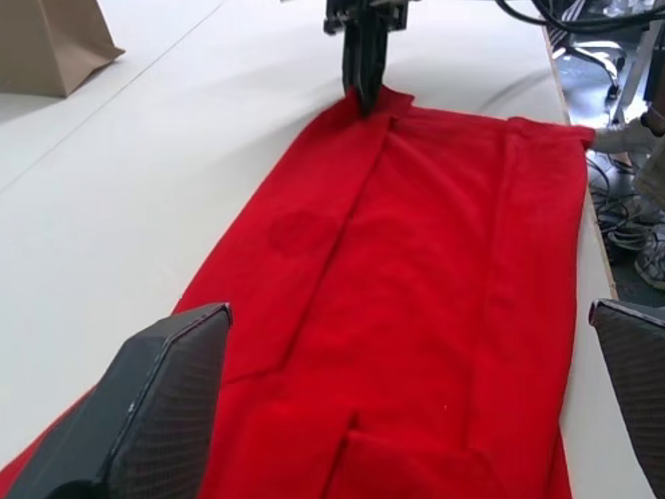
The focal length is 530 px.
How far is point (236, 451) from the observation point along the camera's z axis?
207mm

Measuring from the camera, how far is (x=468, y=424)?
0.693ft

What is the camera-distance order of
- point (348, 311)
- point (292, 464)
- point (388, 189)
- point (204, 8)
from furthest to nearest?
point (204, 8) → point (388, 189) → point (348, 311) → point (292, 464)

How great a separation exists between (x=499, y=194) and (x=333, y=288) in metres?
0.138

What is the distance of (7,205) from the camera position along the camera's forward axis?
0.374 metres

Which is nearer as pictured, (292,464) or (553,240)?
(292,464)

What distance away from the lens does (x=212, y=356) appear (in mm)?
90

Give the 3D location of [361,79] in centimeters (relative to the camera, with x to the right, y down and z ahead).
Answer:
(2.3, -13.2, 41.5)

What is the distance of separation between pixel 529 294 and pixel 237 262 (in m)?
0.161

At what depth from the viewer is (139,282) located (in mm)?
302

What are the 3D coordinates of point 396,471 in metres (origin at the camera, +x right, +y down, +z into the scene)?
(0.025, 0.085, 0.197)

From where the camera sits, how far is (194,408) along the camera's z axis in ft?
0.260

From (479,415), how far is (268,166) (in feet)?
0.812

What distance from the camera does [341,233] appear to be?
0.320 metres

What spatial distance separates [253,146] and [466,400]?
0.273 metres

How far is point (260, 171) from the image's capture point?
0.389 meters

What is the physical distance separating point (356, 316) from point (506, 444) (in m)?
0.094

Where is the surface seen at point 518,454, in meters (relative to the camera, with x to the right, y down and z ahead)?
(0.073, 0.080, 0.199)

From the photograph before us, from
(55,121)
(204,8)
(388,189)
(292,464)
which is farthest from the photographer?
(204,8)

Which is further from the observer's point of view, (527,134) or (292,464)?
(527,134)

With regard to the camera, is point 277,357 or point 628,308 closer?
point 628,308

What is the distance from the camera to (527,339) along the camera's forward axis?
0.812 ft

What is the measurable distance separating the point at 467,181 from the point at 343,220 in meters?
0.095
